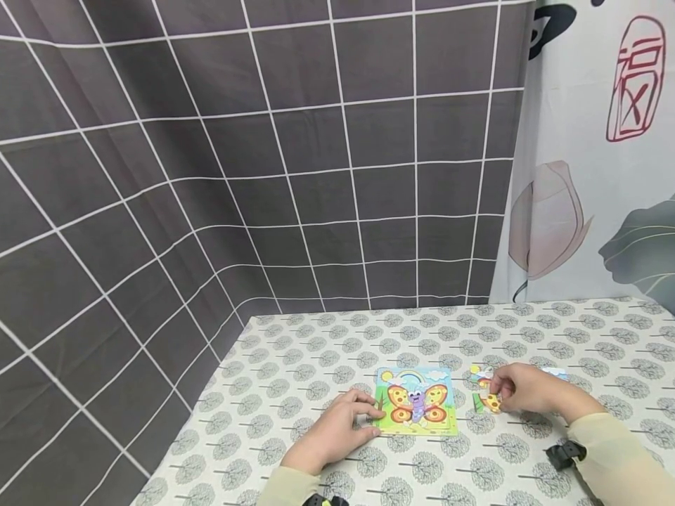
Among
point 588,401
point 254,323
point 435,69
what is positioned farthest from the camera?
point 254,323

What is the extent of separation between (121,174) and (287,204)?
284 mm

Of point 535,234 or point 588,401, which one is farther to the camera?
point 535,234

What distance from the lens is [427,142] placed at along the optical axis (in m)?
0.597

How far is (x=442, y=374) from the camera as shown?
0.647 m

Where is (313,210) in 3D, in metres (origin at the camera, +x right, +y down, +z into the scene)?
(-0.050, -0.098, 0.700)

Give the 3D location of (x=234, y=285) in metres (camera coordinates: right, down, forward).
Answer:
(-0.252, 0.089, 0.836)

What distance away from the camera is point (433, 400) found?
1.970 feet

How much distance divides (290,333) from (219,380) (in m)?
0.190

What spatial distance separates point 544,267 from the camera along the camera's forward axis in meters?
0.711

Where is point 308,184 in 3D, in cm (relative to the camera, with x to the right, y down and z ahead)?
(-5.6, -15.0, 66.5)

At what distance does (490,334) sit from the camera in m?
0.714

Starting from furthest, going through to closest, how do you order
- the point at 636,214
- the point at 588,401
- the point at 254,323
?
the point at 254,323, the point at 636,214, the point at 588,401

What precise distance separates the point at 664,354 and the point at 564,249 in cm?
27.6

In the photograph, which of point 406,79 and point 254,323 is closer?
point 406,79

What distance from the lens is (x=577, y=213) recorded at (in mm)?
620

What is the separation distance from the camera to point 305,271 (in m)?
0.833

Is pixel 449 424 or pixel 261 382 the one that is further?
pixel 261 382

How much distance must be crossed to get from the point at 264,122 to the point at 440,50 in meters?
0.319

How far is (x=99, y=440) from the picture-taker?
0.517 m

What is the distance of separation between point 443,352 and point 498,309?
198mm

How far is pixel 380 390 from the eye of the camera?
25.43 inches

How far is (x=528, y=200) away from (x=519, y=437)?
0.489 metres
